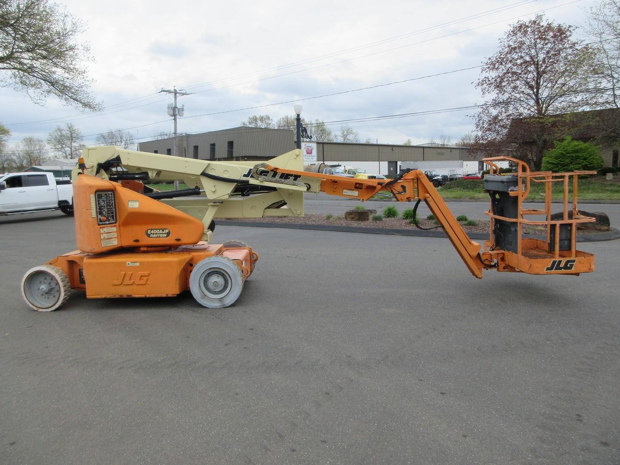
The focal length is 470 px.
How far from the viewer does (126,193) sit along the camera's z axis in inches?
246

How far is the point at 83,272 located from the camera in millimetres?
6375

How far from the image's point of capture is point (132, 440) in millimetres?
3307

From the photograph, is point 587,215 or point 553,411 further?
point 587,215

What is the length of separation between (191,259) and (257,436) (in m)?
3.56

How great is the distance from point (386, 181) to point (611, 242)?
758 centimetres

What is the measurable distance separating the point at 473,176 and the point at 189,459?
2088 inches

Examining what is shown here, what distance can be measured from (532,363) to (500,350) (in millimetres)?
366

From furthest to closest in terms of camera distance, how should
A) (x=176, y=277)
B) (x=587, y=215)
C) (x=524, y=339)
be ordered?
(x=587, y=215)
(x=176, y=277)
(x=524, y=339)

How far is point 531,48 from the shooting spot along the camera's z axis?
32125 mm

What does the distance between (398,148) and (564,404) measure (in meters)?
74.0

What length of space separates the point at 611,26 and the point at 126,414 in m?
27.1

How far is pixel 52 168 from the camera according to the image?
6122 centimetres

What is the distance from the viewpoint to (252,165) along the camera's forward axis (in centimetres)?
688

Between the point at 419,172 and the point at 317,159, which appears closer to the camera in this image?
the point at 419,172

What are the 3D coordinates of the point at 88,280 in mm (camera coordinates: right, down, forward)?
(-2958, 640, 6254)

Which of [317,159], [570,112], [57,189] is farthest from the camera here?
[317,159]

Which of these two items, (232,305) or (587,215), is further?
(587,215)

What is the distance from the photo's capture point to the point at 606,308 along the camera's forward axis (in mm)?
6098

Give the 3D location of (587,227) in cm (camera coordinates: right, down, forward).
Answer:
(724, -12, 1222)

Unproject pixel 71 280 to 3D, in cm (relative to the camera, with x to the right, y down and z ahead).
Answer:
(-337, 67, 663)

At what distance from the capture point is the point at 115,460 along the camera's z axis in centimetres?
309

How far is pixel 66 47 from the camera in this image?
73.2 feet
